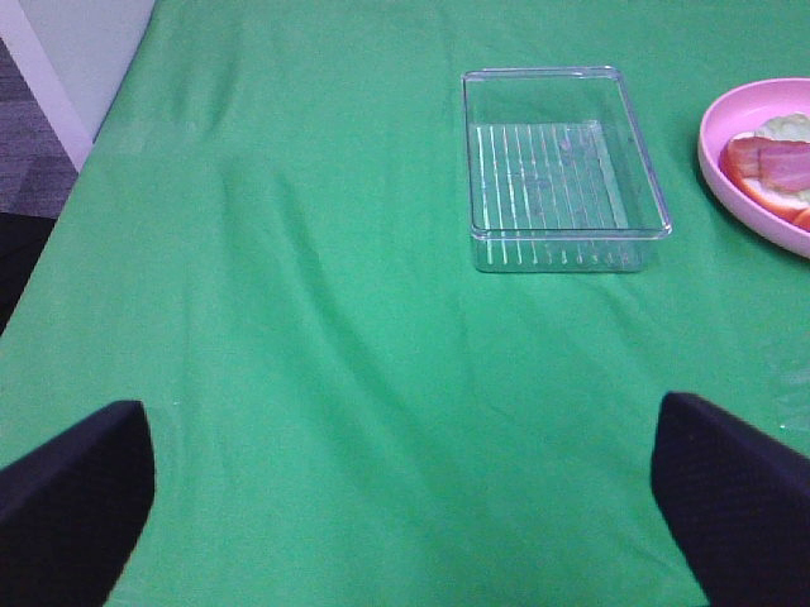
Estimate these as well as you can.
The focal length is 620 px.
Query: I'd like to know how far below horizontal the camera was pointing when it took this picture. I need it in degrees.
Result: 54 deg.
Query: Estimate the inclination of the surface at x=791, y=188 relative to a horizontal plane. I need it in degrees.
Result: 21 deg.
